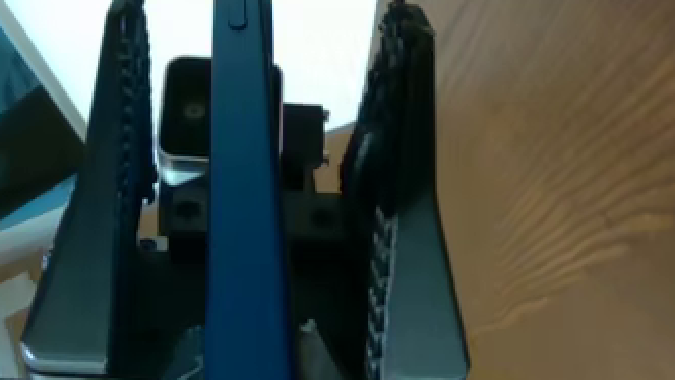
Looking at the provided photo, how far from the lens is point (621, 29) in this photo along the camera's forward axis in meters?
0.396

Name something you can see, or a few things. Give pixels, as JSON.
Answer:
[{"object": "phone", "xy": [238, 82]}]

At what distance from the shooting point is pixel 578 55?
44.3 cm

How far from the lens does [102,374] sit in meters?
0.134

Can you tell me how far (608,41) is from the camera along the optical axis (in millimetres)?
411

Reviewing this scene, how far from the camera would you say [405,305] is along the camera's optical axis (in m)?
0.139

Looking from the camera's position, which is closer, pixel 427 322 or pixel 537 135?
pixel 427 322

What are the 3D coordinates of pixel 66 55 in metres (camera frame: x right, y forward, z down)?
(-0.266, 0.610, -0.131)

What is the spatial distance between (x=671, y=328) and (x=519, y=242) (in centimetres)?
18.1

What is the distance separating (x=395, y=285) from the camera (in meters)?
0.138

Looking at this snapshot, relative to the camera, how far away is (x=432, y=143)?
0.434 feet

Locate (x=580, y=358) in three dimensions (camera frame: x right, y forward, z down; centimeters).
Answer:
(20.6, 62.4, 14.5)

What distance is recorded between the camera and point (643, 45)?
0.386 meters

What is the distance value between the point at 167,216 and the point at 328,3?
0.548m

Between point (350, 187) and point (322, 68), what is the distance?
2.118 ft

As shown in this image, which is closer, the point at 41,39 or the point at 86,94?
the point at 41,39

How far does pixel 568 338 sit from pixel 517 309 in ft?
0.286

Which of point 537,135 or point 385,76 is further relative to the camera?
point 537,135
